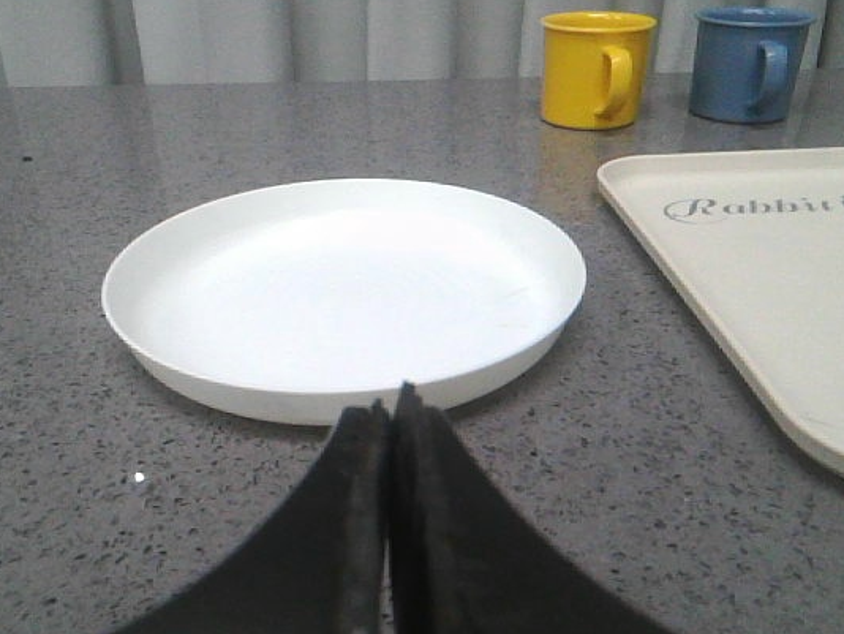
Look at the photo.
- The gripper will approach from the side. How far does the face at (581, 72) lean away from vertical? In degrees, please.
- approx. 4°
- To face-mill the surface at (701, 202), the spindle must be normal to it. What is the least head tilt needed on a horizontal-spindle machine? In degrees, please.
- approx. 89°
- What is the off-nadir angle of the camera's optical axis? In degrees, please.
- approx. 61°
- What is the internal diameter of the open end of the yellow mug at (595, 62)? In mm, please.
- approx. 69mm
